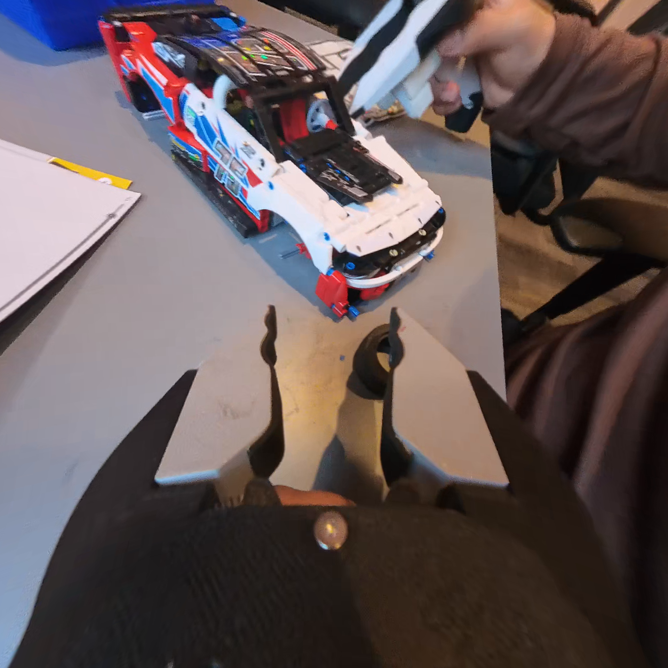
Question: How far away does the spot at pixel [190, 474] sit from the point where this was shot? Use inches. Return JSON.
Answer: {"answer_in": 2.5}

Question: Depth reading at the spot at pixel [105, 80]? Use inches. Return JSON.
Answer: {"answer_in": 9.6}

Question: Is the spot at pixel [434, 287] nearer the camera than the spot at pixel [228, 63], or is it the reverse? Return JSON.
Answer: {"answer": "spot at pixel [228, 63]"}

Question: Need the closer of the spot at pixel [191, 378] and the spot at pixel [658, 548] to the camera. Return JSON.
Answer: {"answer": "spot at pixel [191, 378]"}

